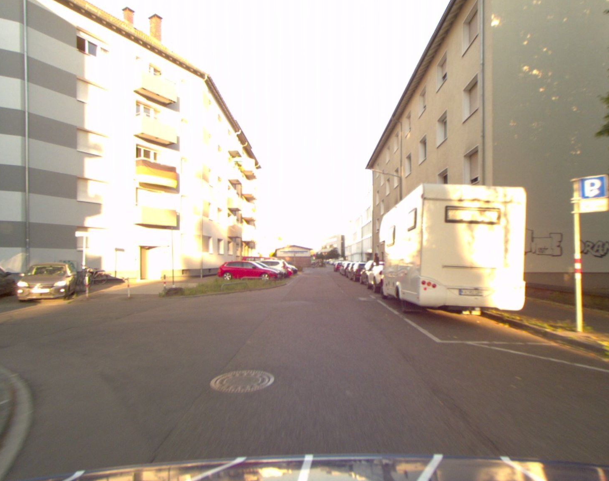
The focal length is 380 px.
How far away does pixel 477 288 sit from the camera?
831cm

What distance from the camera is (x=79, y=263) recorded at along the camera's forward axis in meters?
21.6

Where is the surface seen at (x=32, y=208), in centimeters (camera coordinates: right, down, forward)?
(-1382, -158, 1979)

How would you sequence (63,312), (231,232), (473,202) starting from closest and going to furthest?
(473,202), (63,312), (231,232)

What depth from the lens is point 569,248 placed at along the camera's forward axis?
14.6 meters

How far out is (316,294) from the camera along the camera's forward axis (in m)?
17.1

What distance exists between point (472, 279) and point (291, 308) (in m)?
6.06

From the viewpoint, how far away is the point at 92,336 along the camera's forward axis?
8363 millimetres

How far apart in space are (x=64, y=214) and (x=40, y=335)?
14.9 m

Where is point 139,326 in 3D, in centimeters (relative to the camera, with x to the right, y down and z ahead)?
(-409, 214, 939)

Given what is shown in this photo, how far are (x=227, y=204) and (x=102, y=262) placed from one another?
53.2ft

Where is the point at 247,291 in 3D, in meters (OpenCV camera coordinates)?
(-2.88, 2.60, 19.13)

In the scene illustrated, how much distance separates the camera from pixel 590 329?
7.79m

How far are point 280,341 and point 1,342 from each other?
5769 mm

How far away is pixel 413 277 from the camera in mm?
8952

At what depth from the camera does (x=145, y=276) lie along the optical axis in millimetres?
26700

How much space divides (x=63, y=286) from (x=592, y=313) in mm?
17902

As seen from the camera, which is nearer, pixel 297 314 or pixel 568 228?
pixel 297 314

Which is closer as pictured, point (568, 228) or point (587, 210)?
point (587, 210)

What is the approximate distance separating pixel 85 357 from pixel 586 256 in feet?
55.3

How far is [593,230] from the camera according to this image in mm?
14681

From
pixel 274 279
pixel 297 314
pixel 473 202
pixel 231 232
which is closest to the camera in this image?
pixel 473 202

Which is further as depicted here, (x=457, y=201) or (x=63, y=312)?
(x=63, y=312)
